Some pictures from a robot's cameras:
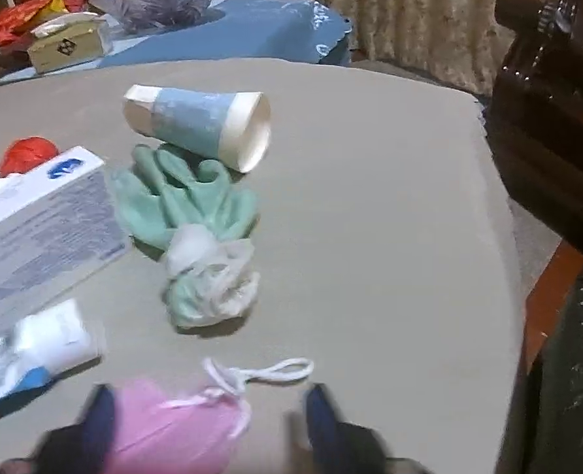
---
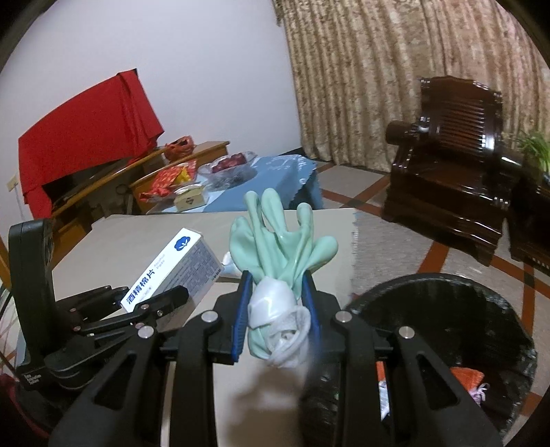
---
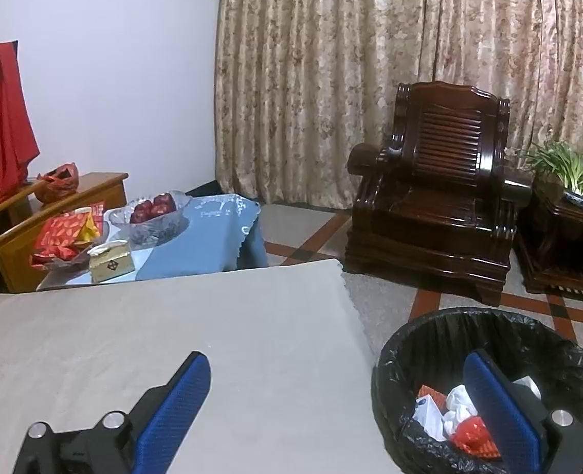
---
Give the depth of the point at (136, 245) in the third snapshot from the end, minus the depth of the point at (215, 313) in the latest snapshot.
-0.359 m
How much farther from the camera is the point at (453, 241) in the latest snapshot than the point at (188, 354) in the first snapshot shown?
1.085 m
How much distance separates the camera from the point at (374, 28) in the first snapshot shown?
~2.005 m
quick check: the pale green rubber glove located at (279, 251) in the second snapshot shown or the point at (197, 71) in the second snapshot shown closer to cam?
the pale green rubber glove located at (279, 251) in the second snapshot shown
